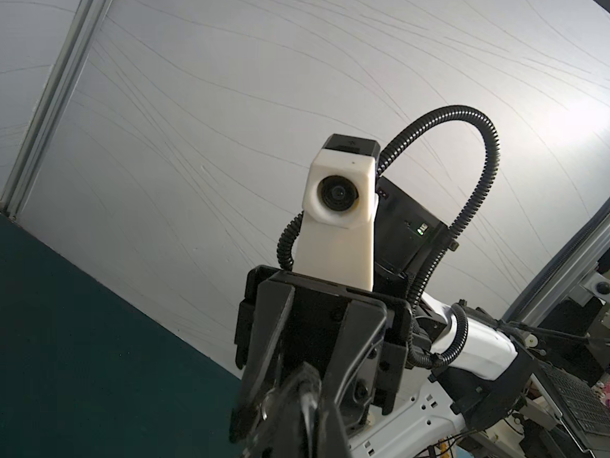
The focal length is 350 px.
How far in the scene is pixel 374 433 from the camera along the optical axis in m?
0.48

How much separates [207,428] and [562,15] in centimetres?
91.2

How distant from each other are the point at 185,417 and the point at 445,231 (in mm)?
550

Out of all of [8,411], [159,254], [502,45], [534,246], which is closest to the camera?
[8,411]

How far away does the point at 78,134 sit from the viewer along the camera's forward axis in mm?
744

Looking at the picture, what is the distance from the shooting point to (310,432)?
0.08 metres

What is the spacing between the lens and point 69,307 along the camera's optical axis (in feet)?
2.13

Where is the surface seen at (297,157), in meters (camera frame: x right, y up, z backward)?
(-0.016, 0.134, -0.711)

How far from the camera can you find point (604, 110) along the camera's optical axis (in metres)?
0.64

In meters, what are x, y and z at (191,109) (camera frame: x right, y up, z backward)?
(-0.229, 0.225, -0.711)

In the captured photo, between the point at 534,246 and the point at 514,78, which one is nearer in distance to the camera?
the point at 514,78

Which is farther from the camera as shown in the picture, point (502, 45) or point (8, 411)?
point (502, 45)

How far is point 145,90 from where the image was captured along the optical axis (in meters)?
0.71

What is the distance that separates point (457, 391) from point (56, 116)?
2.861ft

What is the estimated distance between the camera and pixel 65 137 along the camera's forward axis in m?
0.75

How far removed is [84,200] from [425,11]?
30.59 inches

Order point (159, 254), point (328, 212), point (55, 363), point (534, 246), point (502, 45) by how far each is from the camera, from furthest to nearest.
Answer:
point (159, 254) > point (534, 246) > point (502, 45) > point (55, 363) > point (328, 212)

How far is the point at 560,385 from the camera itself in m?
0.68

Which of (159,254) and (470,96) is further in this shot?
(159,254)

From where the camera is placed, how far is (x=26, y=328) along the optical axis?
0.57 metres

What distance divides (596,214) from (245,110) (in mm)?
701

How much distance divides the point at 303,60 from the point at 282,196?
0.812 feet

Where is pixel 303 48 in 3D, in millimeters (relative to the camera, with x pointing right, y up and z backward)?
(-4, 319, -668)
